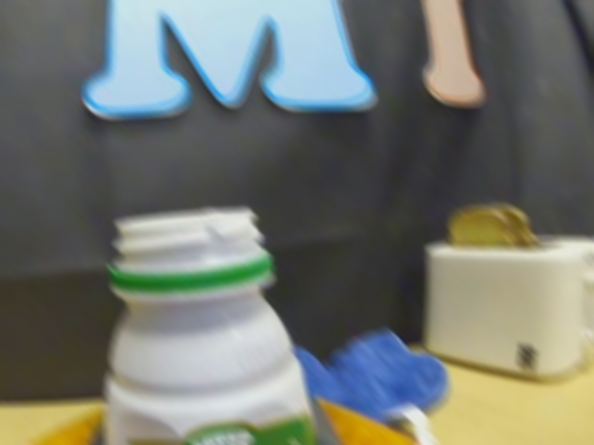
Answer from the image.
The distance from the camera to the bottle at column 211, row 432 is 9 cm.
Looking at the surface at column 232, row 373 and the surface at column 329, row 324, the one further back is the surface at column 329, row 324.
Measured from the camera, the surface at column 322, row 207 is 58 cm away.
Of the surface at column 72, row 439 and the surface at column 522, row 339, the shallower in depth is the surface at column 72, row 439.
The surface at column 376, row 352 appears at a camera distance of 55 cm.
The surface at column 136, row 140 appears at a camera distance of 48 cm.
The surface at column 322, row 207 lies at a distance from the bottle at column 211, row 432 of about 50 cm.
